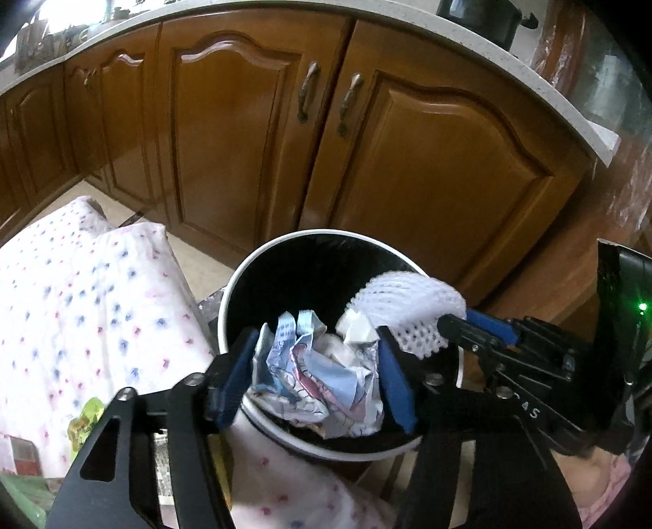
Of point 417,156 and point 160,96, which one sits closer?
point 417,156

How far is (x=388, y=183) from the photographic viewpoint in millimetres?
411

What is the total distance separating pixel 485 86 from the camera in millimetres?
227

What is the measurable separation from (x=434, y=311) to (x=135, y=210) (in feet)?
3.574

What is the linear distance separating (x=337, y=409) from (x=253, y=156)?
0.491m

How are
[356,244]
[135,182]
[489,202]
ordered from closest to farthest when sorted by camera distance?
[356,244] < [489,202] < [135,182]

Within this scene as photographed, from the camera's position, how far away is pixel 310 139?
0.401 m

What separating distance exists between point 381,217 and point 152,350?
427 mm

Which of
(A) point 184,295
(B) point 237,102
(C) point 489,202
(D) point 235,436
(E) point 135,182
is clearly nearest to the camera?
(D) point 235,436

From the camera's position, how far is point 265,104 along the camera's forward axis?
0.382 meters

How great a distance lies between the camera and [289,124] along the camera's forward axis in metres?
0.395

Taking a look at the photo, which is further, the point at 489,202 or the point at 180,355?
the point at 489,202

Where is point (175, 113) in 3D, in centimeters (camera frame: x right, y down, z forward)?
(-33.6, -37.3, 45.6)

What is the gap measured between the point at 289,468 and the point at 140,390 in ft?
0.377

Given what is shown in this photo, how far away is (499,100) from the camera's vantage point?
0.753ft

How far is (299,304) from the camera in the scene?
0.276 metres

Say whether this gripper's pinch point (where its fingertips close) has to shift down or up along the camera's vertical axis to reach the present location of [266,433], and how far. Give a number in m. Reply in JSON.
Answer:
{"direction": "down", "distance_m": 0.072}

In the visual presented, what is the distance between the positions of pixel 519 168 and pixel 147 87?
2.753 feet

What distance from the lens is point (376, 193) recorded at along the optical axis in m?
0.433

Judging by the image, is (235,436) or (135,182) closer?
(235,436)

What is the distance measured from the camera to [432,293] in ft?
0.527

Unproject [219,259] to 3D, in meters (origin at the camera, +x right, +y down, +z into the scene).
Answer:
(-0.309, -0.026, 0.780)

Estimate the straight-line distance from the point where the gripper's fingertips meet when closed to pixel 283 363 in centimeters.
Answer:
2.9

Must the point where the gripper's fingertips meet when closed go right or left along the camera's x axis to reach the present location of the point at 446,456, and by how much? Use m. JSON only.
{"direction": "right", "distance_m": 0.032}

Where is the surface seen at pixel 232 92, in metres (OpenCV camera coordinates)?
(-0.157, -0.339, 0.382)

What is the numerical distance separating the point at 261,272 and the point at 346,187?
11.95 inches

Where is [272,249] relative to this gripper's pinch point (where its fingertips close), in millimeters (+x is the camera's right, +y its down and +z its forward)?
(-36, -50, 81)
